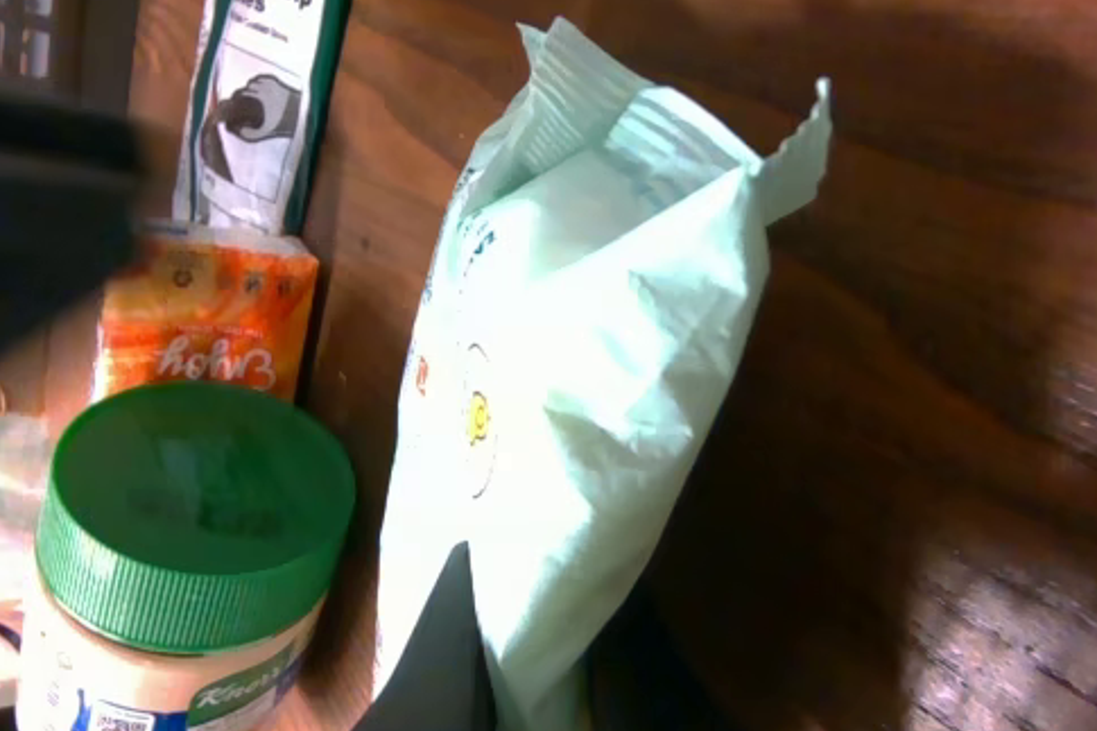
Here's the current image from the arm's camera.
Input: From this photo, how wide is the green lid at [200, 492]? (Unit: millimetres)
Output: 60 mm
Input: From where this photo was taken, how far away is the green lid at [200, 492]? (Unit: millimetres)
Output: 161 mm
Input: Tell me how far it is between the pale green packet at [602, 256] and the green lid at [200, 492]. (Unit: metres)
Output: 0.124 m
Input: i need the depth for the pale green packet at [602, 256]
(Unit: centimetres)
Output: 7.5 cm
